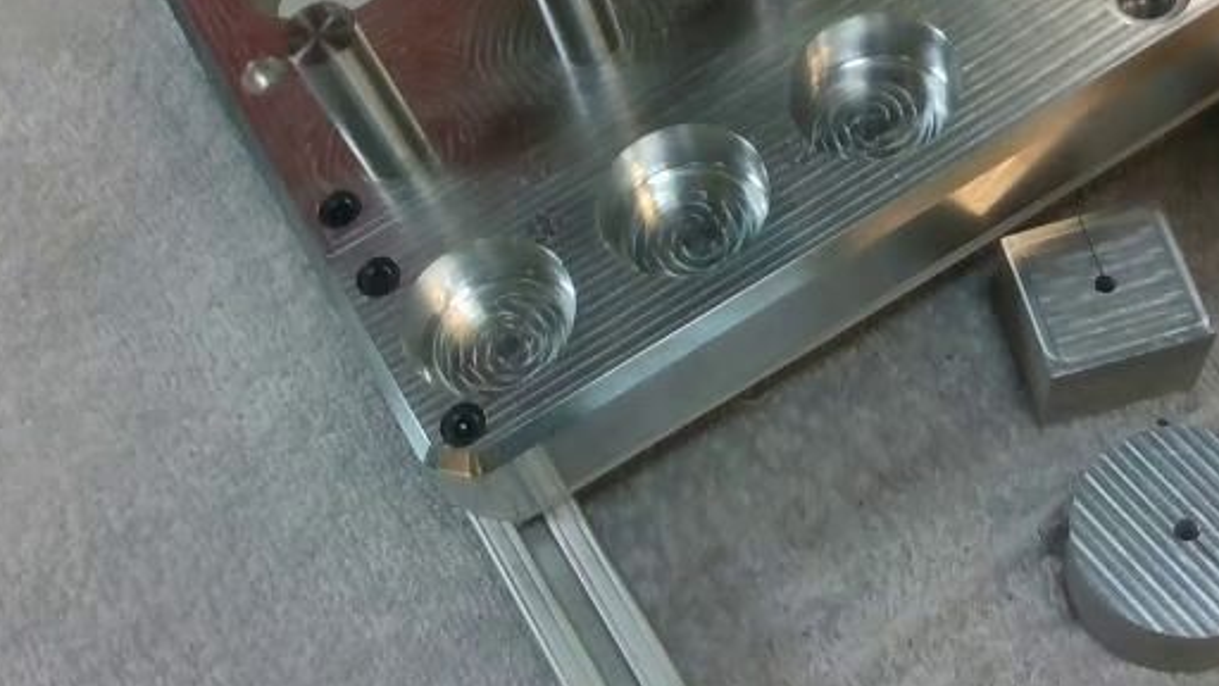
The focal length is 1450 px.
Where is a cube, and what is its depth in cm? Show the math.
Position in the image: (1105, 313)
Edges: (1079, 217), (1129, 404)
Apparent span = √((1129 − 1079)² + (404 − 217)²) = 194 px
Physical span ≈ 4.7 cm
Depth = focal length × physical span / apparent span = 1450 × 4.7 / 194 = 35.1 cm
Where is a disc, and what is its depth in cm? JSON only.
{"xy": [1184, 549], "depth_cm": 31.6}
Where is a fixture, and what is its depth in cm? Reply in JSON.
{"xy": [732, 368], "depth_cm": 34.1}
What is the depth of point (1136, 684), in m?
0.334
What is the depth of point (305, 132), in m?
0.357
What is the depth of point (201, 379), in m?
0.403
